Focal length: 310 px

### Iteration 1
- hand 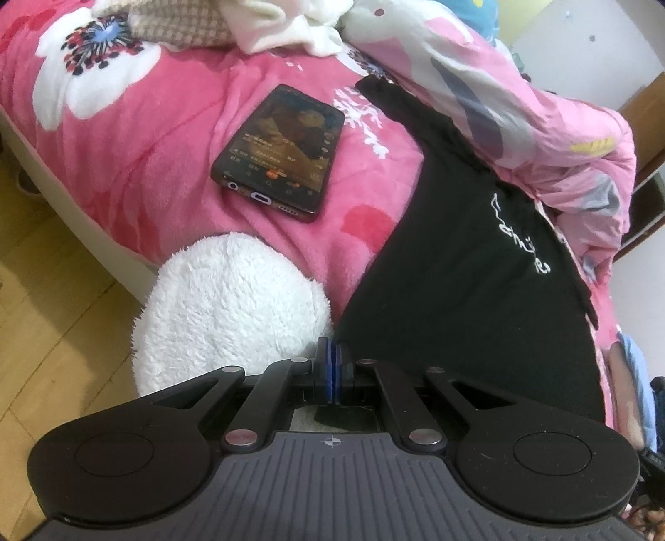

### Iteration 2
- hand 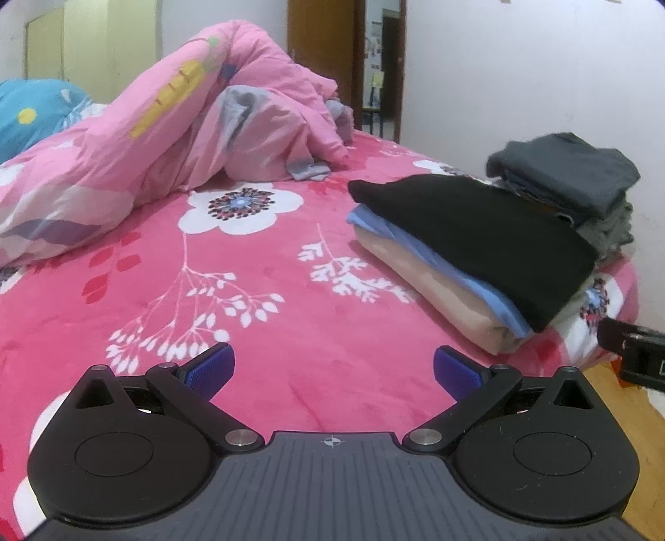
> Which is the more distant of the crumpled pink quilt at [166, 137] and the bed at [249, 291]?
the crumpled pink quilt
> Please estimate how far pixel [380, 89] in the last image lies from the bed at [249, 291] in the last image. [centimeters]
332.1 centimetres
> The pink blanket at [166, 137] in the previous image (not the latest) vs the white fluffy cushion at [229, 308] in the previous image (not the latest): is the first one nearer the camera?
nope
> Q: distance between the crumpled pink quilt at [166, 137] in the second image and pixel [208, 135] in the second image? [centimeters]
9.4 centimetres
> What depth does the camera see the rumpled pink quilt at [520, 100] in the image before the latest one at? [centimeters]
43.8 centimetres
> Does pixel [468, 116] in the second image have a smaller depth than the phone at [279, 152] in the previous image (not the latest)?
nope
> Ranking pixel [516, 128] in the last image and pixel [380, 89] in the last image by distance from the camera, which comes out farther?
pixel [380, 89] in the last image
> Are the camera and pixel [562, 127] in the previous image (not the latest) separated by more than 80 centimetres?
nope
